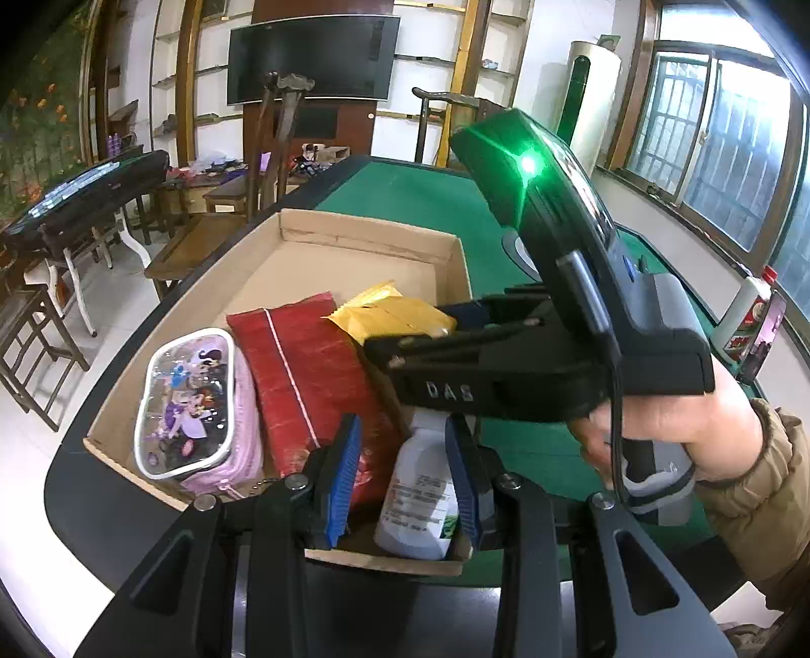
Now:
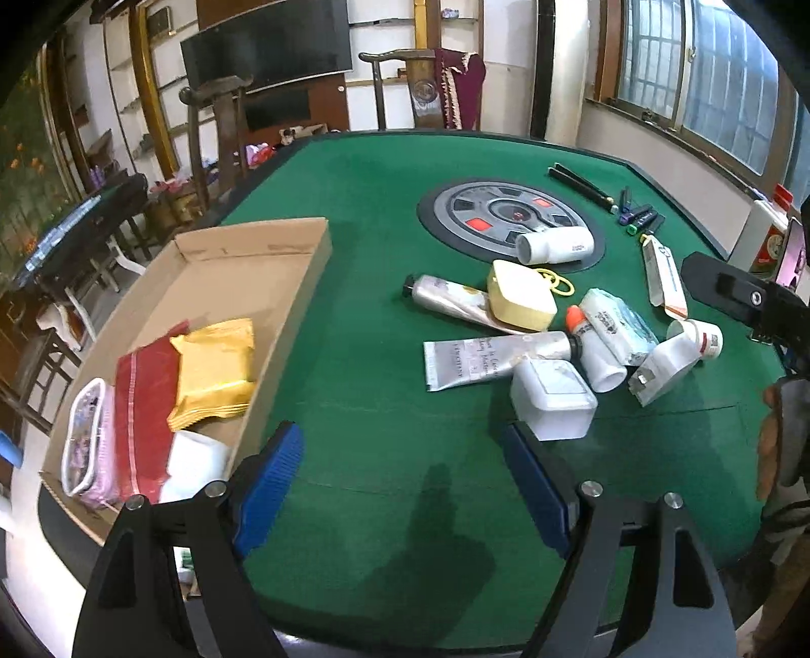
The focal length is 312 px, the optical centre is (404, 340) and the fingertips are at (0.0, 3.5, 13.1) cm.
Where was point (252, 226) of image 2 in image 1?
[376, 222]
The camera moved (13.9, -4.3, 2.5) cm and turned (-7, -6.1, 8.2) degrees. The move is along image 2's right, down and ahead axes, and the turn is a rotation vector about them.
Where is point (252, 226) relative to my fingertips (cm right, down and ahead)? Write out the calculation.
In image 1: (376, 222)
Lens distortion: too large to triangulate
Estimated depth ~ 27.3 cm
Right of the camera ~ -15.3 cm
Down from the camera ~ -11.6 cm
From the fingertips = (right, down, depth) - fingertips = (-15.3, -11.6, 27.3) - (0.0, 3.5, 13.1) = (-15.3, -15.1, 14.2) cm
Would closing now pinch that exact spot? no
